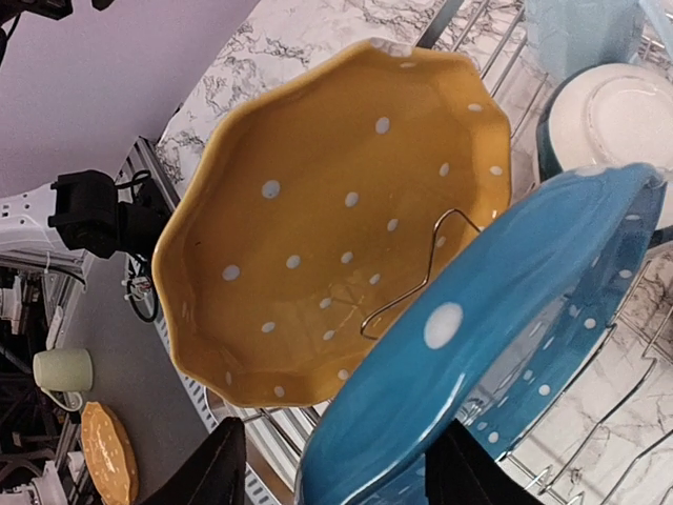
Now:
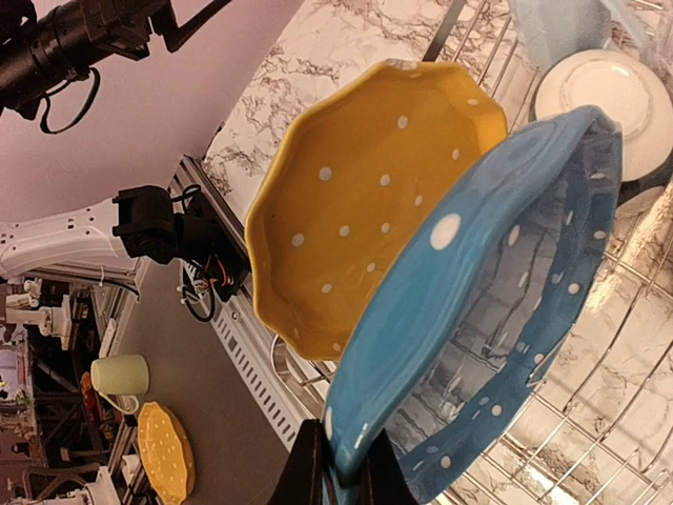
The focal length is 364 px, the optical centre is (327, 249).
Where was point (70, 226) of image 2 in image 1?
[5, 214]
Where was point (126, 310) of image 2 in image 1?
[73, 300]
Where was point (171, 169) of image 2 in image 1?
[126, 150]
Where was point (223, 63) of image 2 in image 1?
[187, 39]
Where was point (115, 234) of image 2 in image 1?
[50, 224]
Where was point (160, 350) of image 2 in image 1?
[104, 347]
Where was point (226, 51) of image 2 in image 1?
[192, 25]
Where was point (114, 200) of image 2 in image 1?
[52, 186]
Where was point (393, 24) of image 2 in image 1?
[377, 7]
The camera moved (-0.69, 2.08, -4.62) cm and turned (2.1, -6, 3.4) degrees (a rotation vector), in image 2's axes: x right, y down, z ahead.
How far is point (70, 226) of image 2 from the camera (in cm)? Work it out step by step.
Match in image 1: (5, 214)
Lens distortion: too large to triangulate
Depth by eye: about 36.8 cm
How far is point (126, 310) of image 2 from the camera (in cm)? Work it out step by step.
Match in image 1: (73, 300)
Lens distortion: too large to triangulate
Depth by eye: about 71.0 cm
